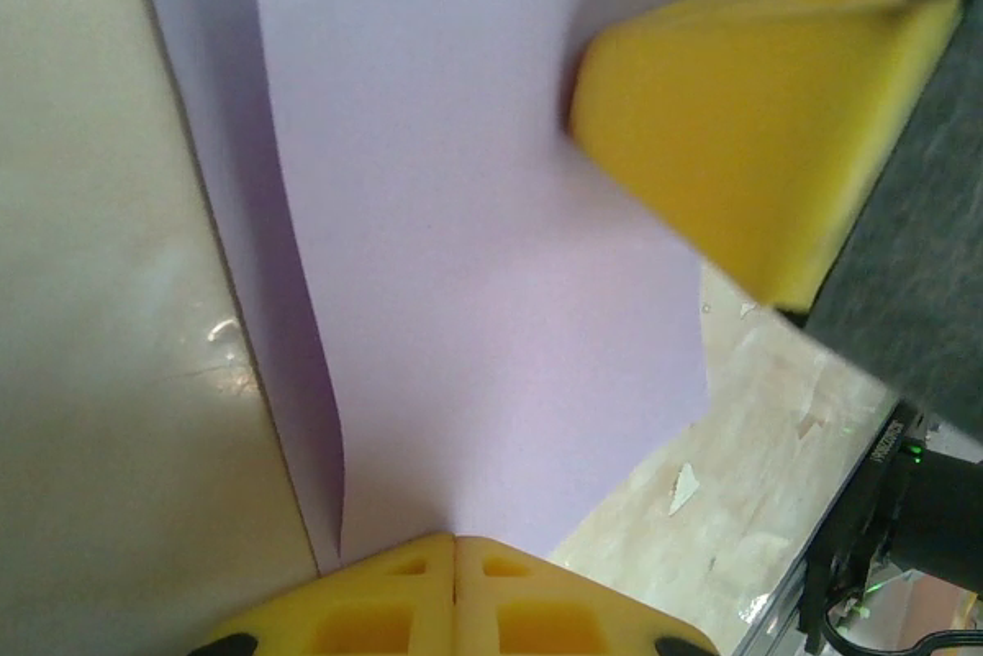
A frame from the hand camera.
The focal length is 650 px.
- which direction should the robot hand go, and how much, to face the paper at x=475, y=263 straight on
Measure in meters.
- 0.003 m right and 0.043 m up in the gripper's own frame.
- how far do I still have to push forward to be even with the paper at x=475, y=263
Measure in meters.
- 0.012 m or so.
